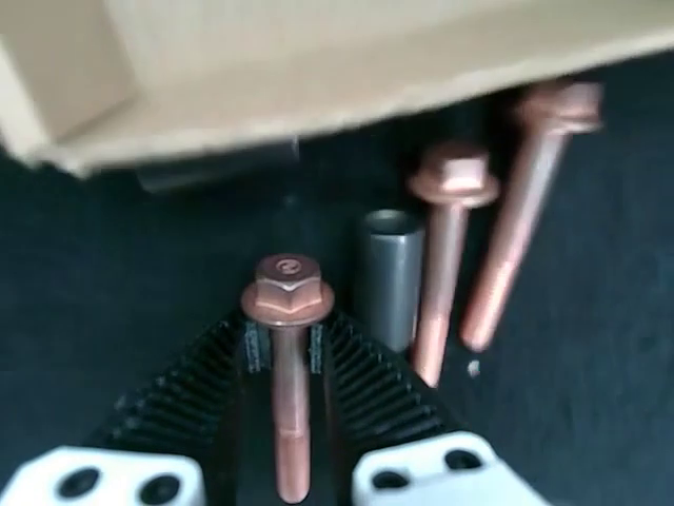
The spot at 379,176 — depth? In centimetres, please. No need to be exact. Number only.
14

How far does the spot at 376,127 lie from the point of view of this shot? In centimetres, please. No need to be exact. Number only.
13

Length of the straight line joining the spot at 379,176 and the spot at 289,367? In centimetres, please. No need to be exact. Number only.
6

Length of the straight line joining the spot at 480,288 and the spot at 439,150? In centimetres, please. No need to be exact. Number only.
5

Which is the more faraway one, the spot at 480,288 or the spot at 439,150?
spot at 480,288

Find the depth of the spot at 289,367. In centimetres, please. No need to be exact. Number only.
13

what depth is the spot at 528,71 at
In centimetres, please. No need to be exact. Number only.
9

